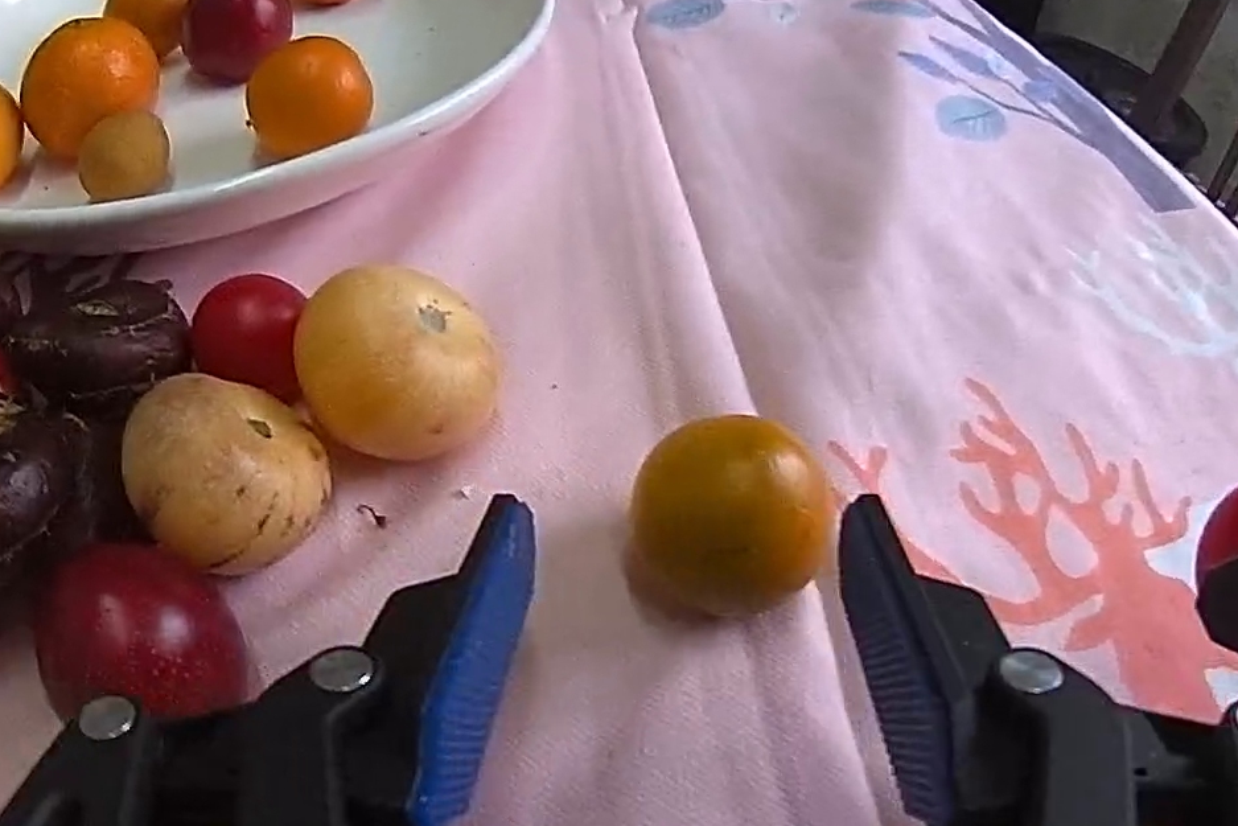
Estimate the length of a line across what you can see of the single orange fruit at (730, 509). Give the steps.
Actual span ≈ 3.7 cm
Edges: (725, 618), (735, 414)
Apparent span = √((735 - 725)² + (618 - 414)²) = 204 px
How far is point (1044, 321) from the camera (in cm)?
22.6
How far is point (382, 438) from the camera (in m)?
0.147
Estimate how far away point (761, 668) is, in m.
0.141
